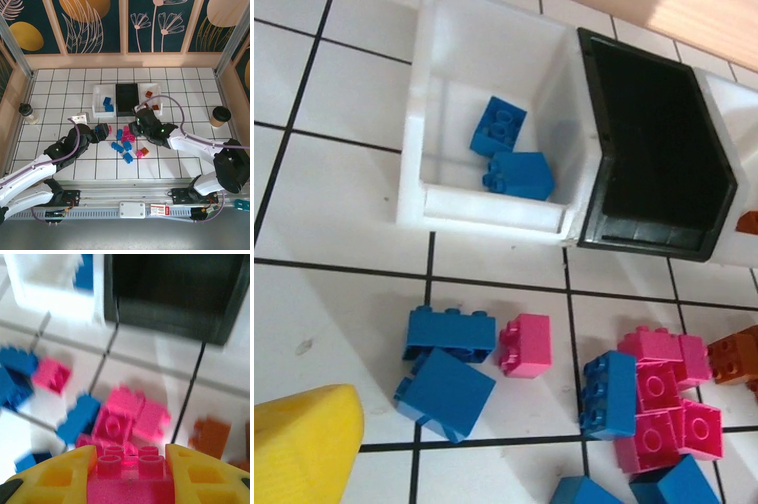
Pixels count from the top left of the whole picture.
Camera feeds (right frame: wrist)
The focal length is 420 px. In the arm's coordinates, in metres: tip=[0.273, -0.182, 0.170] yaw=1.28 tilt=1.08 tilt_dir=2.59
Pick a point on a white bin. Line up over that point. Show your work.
White bin: at (488, 205)
Spot straight below the gripper: (435, 466)
Error right in the picture ~ 0.003 m
Error up in the picture ~ 0.146 m
Picture right, in the arm's axes = (cos(yaw), sin(yaw)) = (cos(1.28), sin(1.28)) = (0.287, 0.958)
Picture up, in the arm's axes = (-sin(yaw), cos(yaw)) = (-0.958, 0.287)
Move = error right * picture right + error up * picture up = 0.003 * (0.287, 0.958) + 0.146 * (-0.958, 0.287) = (-0.139, 0.045) m
Goal = tip + move = (0.273, -0.182) + (-0.139, 0.045) = (0.134, -0.137) m
Length of the move = sqrt((-0.139)**2 + 0.045**2) = 0.146 m
Lined up to begin with (within 0.02 m)? 0.146 >= 0.02, so no
